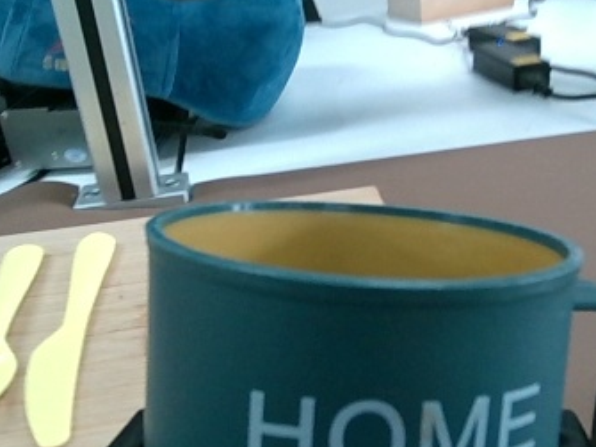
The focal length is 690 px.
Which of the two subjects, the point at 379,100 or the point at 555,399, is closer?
the point at 555,399

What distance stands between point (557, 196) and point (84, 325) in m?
0.31

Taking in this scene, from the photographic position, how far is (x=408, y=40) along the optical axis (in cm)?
97.2

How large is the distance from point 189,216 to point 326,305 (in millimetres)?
57

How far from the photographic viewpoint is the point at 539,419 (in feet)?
0.35

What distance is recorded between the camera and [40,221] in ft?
1.64

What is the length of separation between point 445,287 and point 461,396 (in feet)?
0.05

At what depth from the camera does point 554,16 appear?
103.0 centimetres

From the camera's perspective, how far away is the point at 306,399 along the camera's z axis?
96 mm

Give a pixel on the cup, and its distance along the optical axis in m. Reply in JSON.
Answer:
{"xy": [360, 385], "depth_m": 0.094}

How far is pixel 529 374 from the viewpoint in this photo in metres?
0.10

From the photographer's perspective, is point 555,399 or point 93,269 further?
point 93,269

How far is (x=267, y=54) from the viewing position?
61.7 cm

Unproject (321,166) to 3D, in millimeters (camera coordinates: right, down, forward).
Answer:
(20, -47, 564)

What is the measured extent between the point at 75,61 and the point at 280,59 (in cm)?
20.5

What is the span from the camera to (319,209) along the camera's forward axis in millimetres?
160

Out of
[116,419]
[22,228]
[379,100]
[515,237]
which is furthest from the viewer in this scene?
[379,100]

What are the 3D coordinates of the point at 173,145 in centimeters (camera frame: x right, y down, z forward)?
(-11.2, -7.3, 65.5)
